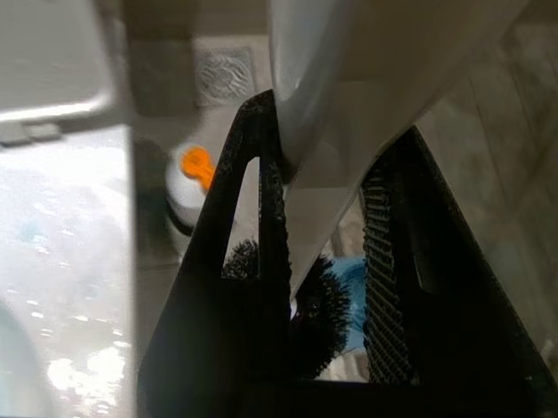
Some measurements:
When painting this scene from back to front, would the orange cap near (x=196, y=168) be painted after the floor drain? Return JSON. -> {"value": "yes"}
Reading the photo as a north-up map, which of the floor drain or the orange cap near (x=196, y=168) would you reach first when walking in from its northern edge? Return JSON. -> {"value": "the floor drain"}
